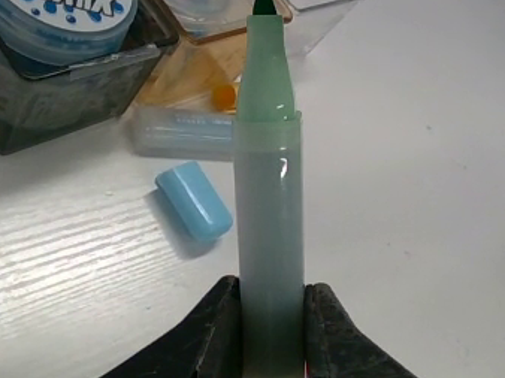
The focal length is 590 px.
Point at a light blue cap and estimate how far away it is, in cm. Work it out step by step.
Position in the image: (193, 199)
Opposite edges: (170, 168), (219, 238)
Apparent size = sqrt((219 - 170)^2 + (238 - 168)^2) = 85 px
Physical size: about 4.3 cm
Depth = focal length * physical size / apparent size = 590 * 4.3 / 85 = 29.8 cm
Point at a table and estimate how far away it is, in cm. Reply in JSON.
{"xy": [489, 175], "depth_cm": 49.2}
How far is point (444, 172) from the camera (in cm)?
45.5
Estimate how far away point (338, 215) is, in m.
0.37
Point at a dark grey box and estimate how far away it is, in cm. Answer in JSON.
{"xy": [18, 129], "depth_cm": 24.8}
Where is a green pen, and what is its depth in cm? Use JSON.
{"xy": [268, 205], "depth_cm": 11.7}
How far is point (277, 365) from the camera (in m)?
0.12
